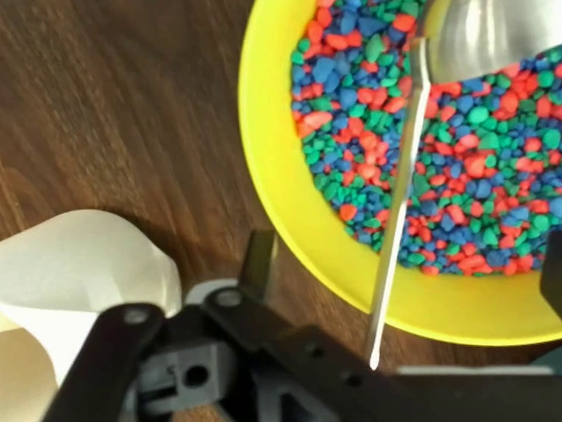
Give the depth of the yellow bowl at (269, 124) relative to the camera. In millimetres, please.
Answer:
203 mm
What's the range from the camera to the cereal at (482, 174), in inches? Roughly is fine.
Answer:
8 in
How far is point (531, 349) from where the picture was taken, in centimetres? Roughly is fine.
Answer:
26 cm
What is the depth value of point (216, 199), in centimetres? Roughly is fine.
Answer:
28 cm
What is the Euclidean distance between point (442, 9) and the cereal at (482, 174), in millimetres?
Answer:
79 mm
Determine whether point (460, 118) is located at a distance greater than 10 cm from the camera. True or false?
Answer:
true
